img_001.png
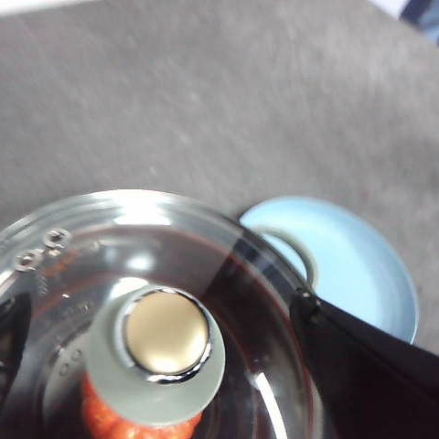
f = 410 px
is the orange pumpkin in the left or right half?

left

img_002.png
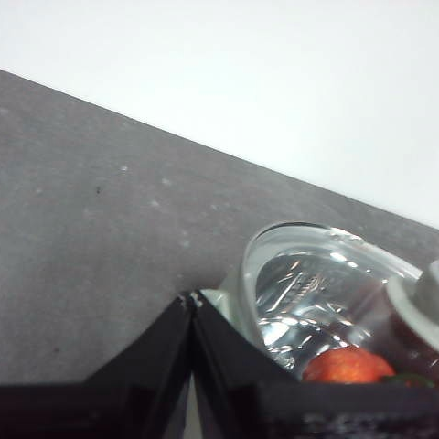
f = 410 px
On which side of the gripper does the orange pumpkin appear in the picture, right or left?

right

